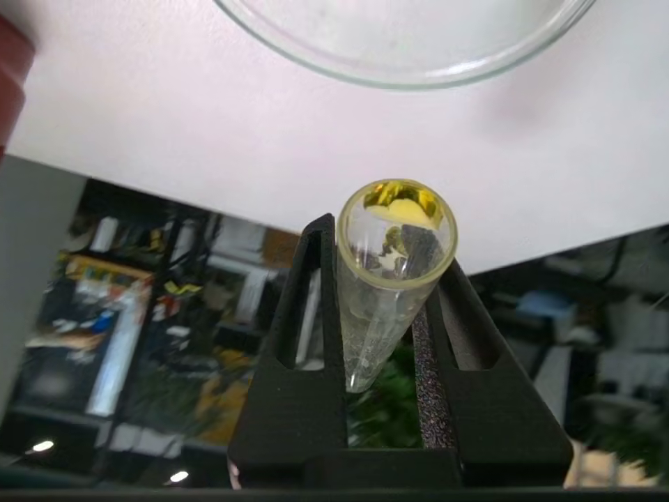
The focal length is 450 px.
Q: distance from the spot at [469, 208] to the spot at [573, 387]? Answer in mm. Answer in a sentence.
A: I'd say 2878mm.
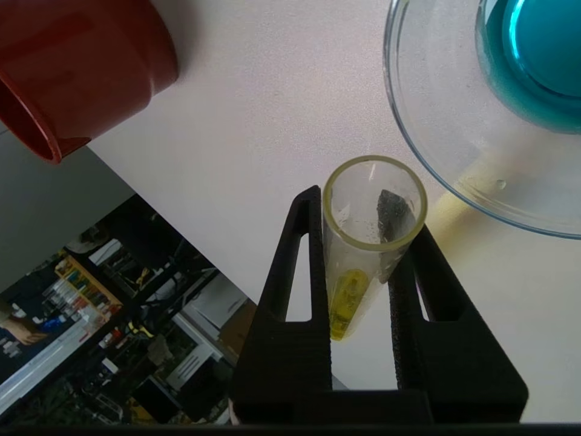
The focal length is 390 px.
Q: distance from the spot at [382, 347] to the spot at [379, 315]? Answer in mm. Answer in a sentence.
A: I'd say 51mm.
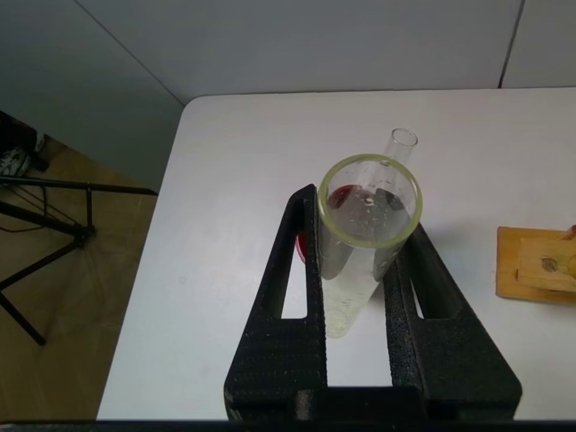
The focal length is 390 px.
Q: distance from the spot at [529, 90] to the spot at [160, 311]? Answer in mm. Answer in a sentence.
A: I'd say 470mm.
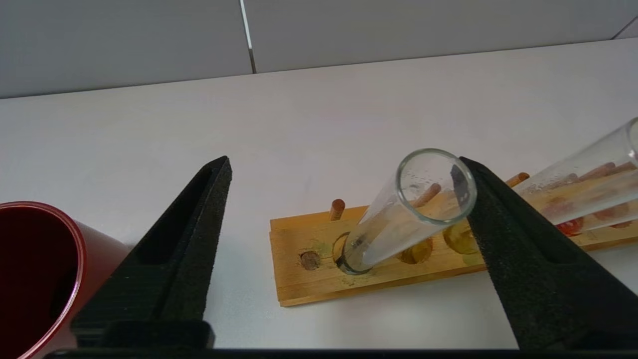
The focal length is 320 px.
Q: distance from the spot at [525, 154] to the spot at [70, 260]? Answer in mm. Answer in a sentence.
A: I'd say 385mm.
